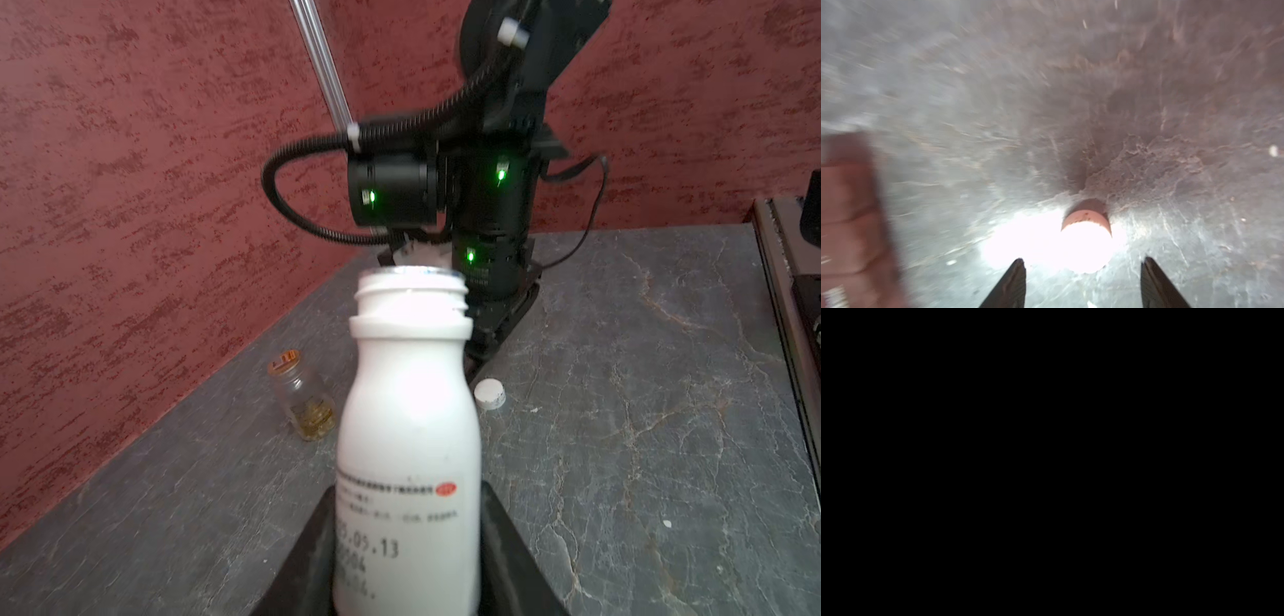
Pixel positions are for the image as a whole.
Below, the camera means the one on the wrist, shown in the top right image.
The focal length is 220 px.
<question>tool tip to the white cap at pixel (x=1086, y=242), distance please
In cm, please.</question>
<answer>2.9 cm</answer>
